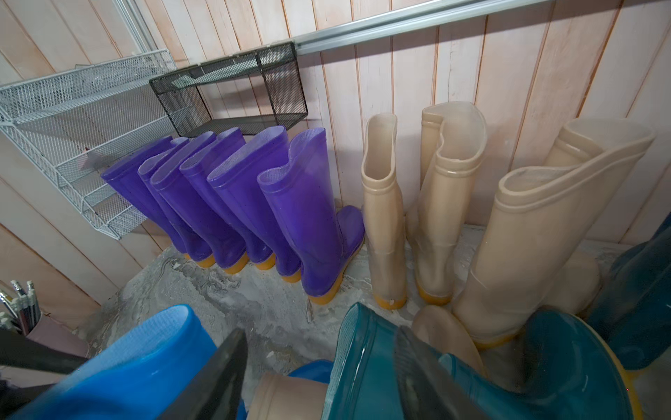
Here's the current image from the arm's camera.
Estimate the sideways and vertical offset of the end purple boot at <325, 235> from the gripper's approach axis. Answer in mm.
Right 2 mm, then down 114 mm.

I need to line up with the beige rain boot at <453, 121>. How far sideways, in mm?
Right 168 mm.

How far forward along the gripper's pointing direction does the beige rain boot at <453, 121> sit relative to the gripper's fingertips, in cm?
Around 25.7 cm.

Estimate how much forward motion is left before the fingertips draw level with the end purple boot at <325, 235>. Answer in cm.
Around 25.0 cm.

